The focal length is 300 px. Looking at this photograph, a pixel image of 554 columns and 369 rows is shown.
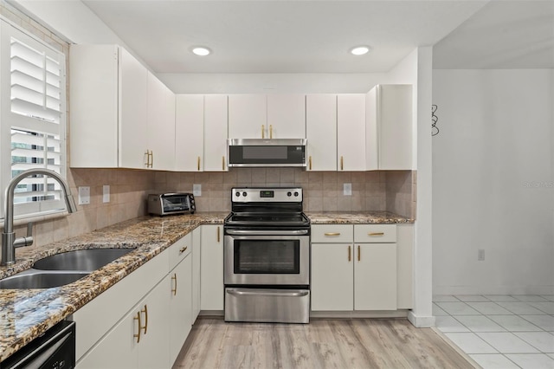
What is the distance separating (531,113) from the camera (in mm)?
3291

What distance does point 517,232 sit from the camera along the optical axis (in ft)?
10.9

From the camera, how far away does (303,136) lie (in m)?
2.95

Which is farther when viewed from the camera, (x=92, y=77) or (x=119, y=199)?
(x=119, y=199)

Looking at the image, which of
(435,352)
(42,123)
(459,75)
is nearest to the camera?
(42,123)

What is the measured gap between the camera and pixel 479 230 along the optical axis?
3.31 metres

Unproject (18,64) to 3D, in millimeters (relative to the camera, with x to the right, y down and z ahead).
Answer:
(-1269, -589, 1472)

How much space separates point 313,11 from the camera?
202cm

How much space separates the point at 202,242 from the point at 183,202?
574mm

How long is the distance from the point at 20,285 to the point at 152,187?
2071 millimetres

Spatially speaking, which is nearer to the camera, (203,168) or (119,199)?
(119,199)

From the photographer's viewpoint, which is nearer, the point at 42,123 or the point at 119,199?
the point at 42,123

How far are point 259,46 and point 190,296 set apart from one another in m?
2.11

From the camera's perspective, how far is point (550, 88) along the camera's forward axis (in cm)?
330

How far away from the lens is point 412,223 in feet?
8.61

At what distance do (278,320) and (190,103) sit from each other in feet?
7.19

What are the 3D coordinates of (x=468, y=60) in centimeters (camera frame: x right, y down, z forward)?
(193, -125, 302)

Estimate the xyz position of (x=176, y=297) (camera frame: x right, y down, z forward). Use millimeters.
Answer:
(-648, 726, 1926)

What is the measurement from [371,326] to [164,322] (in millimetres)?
1761

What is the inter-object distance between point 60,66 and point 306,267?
2.26 metres

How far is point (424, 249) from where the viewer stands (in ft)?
8.50

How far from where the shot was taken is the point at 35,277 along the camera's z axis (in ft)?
4.18

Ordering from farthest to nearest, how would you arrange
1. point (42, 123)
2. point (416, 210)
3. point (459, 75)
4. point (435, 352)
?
point (459, 75) → point (416, 210) → point (435, 352) → point (42, 123)
